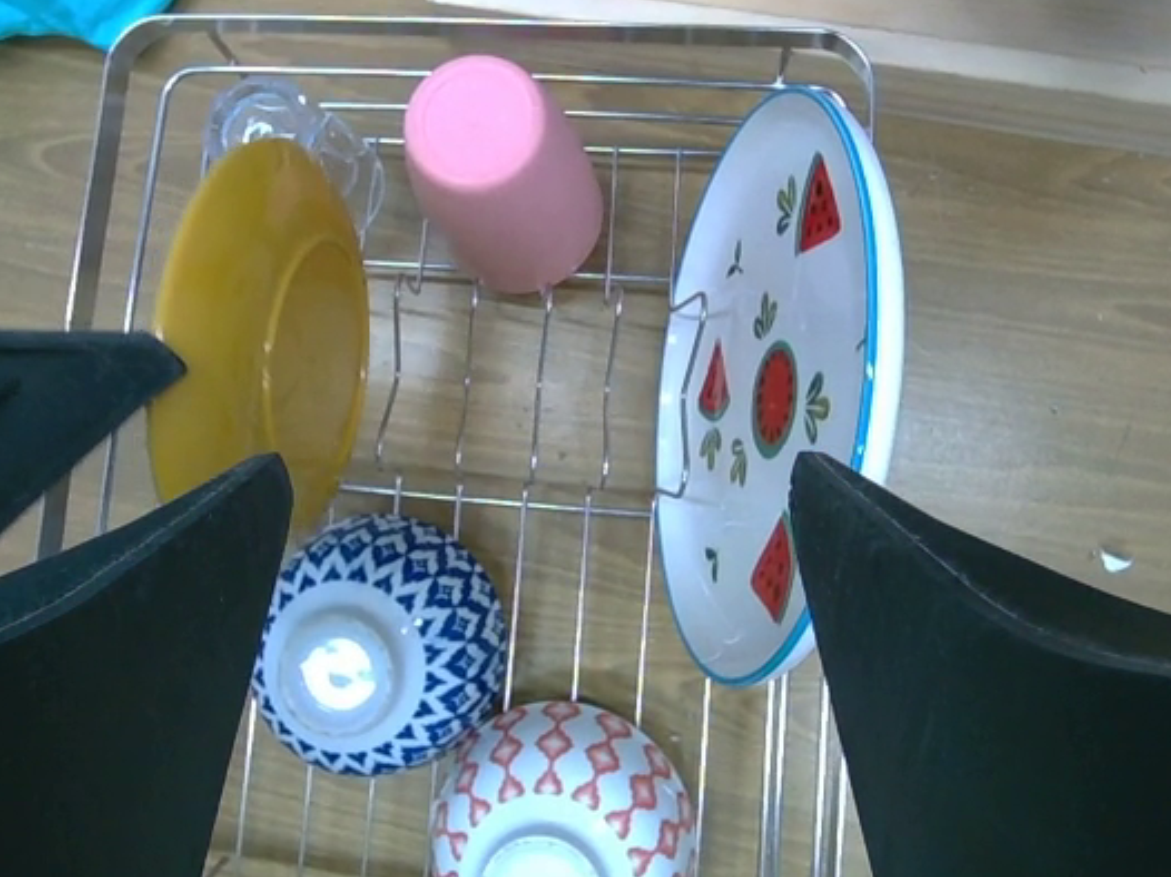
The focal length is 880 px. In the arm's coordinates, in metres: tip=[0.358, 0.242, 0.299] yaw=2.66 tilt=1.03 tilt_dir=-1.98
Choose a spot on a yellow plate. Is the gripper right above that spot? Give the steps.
Yellow plate: at (261, 310)
Where the gripper would land: (628, 491)
Error right in the picture ≈ -0.097 m
Error up in the picture ≈ 0.052 m
Picture right, in the arm's axes = (cos(yaw), sin(yaw)) = (cos(2.66), sin(2.66)) = (-0.886, 0.463)
Picture up, in the arm's axes = (-sin(yaw), cos(yaw)) = (-0.463, -0.886)
Move = error right × picture right + error up × picture up = -0.097 × (-0.886, 0.463) + 0.052 × (-0.463, -0.886) = (0.062, -0.091) m
New position = tip + move = (0.358, 0.242) + (0.062, -0.091) = (0.420, 0.151) m
Length of the move = √(0.062² + (-0.091)²) = 0.110 m
Lined up (within 0.02 m)? 0.110 ≥ 0.02, so no
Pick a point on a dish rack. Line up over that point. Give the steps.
Dish rack: at (508, 424)
Where the gripper would land: (628, 491)
Error right in the picture ≈ -0.059 m
Error up in the picture ≈ 0.033 m
Picture right, in the arm's axes = (cos(yaw), sin(yaw)) = (cos(2.66), sin(2.66)) = (-0.886, 0.463)
Picture up, in the arm's axes = (-sin(yaw), cos(yaw)) = (-0.463, -0.886)
Move = error right × picture right + error up × picture up = -0.059 × (-0.886, 0.463) + 0.033 × (-0.463, -0.886) = (0.037, -0.057) m
New position = tip + move = (0.358, 0.242) + (0.037, -0.057) = (0.395, 0.185) m
Length of the move = √(0.037² + (-0.057)²) = 0.068 m
Lined up to begin with (within 0.02 m)? 0.068 ≥ 0.02, so no
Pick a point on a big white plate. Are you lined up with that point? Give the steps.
Big white plate: at (784, 283)
Where the gripper would land: (628, 491)
Error right in the picture ≈ 0.063 m
Error up in the picture ≈ 0.071 m
Picture right, in the arm's axes = (cos(yaw), sin(yaw)) = (cos(2.66), sin(2.66)) = (-0.886, 0.463)
Picture up, in the arm's axes = (-sin(yaw), cos(yaw)) = (-0.463, -0.886)
Move = error right × picture right + error up × picture up = 0.063 × (-0.886, 0.463) + 0.071 × (-0.463, -0.886) = (-0.089, -0.034) m
New position = tip + move = (0.358, 0.242) + (-0.089, -0.034) = (0.269, 0.208) m
Length of the move = √((-0.089)² + (-0.034)²) = 0.095 m
Lined up (within 0.02 m)? 0.095 ≥ 0.02, so no
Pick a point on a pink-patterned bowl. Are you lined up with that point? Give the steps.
Pink-patterned bowl: at (557, 800)
Where the gripper would land: (628, 491)
Error right in the picture ≈ -0.026 m
Error up in the picture ≈ -0.121 m
Picture right, in the arm's axes = (cos(yaw), sin(yaw)) = (cos(2.66), sin(2.66)) = (-0.886, 0.463)
Picture up, in the arm's axes = (-sin(yaw), cos(yaw)) = (-0.463, -0.886)
Move = error right × picture right + error up × picture up = -0.026 × (-0.886, 0.463) + (-0.121) × (-0.463, -0.886) = (0.079, 0.095) m
New position = tip + move = (0.358, 0.242) + (0.079, 0.095) = (0.437, 0.337) m
Length of the move = √(0.079² + 0.095²) = 0.124 m
Lined up (within 0.02 m)? 0.124 ≥ 0.02, so no
